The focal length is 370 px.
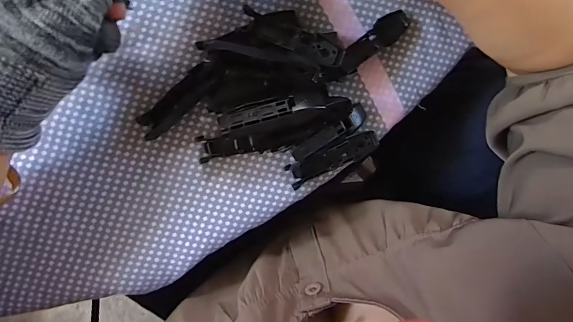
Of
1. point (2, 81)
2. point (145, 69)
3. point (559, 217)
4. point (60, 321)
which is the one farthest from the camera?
point (60, 321)

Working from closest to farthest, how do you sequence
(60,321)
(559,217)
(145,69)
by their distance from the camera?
1. (559,217)
2. (145,69)
3. (60,321)

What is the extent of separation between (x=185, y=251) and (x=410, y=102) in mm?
198

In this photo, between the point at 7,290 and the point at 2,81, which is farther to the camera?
the point at 7,290

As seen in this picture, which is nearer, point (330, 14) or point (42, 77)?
point (42, 77)

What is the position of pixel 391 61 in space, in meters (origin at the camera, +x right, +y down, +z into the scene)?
(0.078, -0.073, 0.264)

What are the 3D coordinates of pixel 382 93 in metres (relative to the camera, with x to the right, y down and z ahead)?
(0.072, -0.050, 0.268)

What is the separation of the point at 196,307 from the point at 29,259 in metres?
0.12

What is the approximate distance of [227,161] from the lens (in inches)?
10.57

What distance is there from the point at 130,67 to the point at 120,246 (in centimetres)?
12.3

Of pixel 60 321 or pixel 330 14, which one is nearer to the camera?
pixel 330 14

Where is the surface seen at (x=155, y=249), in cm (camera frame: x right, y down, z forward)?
(-9.1, 6.2, 27.3)

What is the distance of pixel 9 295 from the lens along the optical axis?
277 millimetres

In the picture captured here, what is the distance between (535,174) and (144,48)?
27.5 cm

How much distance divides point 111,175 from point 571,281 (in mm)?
283

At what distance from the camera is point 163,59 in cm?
25.7

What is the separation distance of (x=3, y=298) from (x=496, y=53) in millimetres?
383

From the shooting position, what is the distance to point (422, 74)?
0.873 ft

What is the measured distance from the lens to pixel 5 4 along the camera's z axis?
0.532ft

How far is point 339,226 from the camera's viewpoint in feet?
1.04

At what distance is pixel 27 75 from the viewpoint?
0.562 ft

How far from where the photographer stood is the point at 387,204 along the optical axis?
31.0cm

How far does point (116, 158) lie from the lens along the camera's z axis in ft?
0.87
